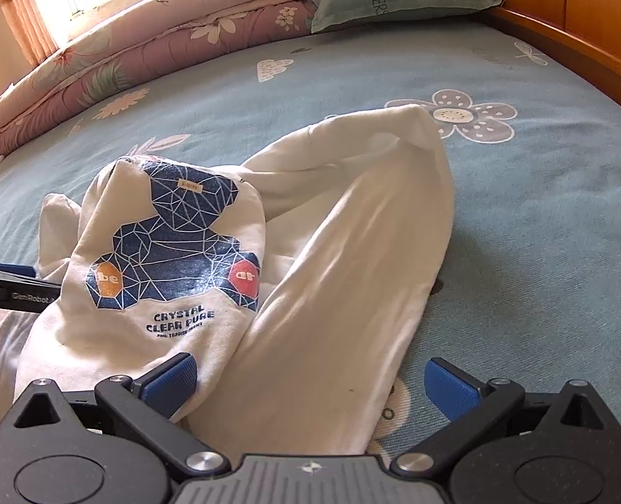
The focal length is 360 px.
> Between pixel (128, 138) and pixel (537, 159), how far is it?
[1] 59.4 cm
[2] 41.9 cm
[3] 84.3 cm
1
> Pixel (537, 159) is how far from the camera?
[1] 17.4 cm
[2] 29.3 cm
2
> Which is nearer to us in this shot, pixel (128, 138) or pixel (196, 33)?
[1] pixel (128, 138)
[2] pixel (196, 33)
1
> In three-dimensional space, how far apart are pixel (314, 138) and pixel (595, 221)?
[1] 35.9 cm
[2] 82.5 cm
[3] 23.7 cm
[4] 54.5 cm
3
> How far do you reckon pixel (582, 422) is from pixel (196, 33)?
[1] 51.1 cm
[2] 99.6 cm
2
